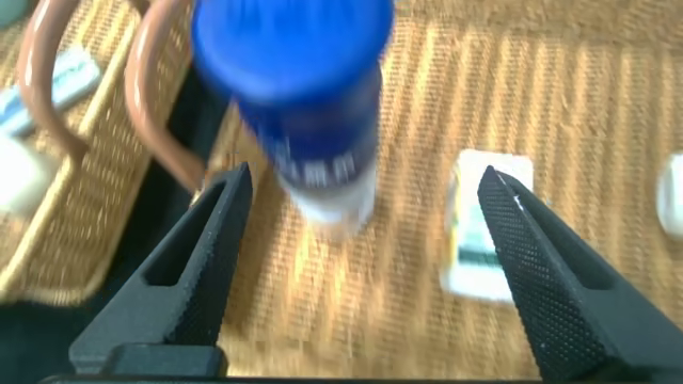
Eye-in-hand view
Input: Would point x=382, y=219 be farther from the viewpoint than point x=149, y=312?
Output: Yes
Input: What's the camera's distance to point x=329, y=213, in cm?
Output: Estimated at 17.3 cm.
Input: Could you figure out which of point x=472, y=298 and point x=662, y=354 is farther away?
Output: Point x=472, y=298 is the more distant one.
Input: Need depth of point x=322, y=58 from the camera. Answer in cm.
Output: The depth is 8.4 cm.
